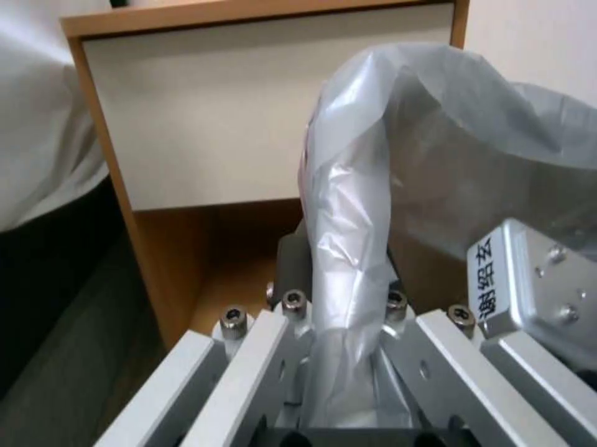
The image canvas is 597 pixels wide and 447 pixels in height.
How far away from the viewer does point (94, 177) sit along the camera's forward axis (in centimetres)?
39.3

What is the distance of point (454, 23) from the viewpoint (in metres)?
0.282

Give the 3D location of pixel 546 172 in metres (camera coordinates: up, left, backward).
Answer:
(0.014, -0.100, -0.122)

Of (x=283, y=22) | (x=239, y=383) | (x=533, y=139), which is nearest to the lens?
(x=239, y=383)

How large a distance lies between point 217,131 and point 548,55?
663mm

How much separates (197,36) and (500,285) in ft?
0.936

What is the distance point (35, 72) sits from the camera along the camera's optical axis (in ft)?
1.047

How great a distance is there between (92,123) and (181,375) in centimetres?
43.3

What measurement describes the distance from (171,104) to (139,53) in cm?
4.4

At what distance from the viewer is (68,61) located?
1.177ft

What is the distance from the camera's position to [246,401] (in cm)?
6.6

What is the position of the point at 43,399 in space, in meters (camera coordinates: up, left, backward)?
(-0.164, 0.310, -0.361)

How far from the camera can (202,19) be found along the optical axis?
267 millimetres

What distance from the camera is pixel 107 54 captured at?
295mm

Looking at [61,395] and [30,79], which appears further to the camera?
[61,395]

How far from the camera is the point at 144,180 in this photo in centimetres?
34.9

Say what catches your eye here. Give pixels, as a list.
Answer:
- garbage bag (349, 204)
